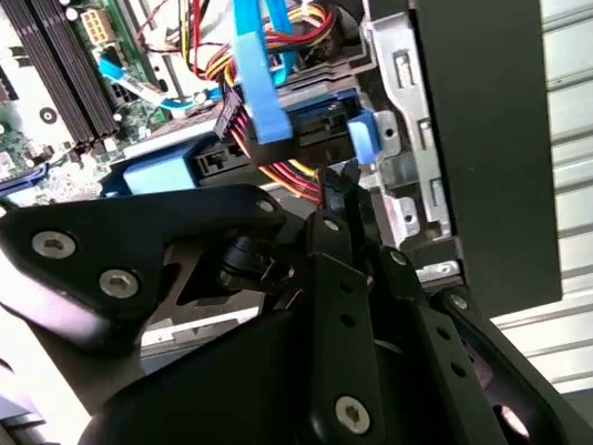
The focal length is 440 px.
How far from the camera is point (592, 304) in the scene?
0.38 metres

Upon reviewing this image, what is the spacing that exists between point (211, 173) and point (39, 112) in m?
0.21

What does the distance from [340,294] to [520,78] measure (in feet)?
0.33

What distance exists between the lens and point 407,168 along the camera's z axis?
17.3 centimetres

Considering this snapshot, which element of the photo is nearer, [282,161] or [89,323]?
[89,323]

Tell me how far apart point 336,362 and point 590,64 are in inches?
12.69

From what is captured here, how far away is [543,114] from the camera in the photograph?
5.65 inches

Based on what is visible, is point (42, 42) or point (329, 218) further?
point (42, 42)

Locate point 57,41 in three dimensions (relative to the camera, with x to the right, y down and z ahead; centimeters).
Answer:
(-15.8, -11.9, 29.1)

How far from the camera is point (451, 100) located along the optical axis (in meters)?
0.14

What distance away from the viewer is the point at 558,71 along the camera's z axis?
29.8 centimetres

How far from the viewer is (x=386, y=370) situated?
3.38 inches

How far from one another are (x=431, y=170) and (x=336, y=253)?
0.06 meters

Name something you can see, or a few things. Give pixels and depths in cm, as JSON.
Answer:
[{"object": "carrier", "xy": [155, 172], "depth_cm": 17.8}]

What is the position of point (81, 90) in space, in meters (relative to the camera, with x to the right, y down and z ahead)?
(-0.147, -0.090, 0.303)

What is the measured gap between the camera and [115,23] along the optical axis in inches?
11.41

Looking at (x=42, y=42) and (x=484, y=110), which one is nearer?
(x=484, y=110)

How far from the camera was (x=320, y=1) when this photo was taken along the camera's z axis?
22.7 cm
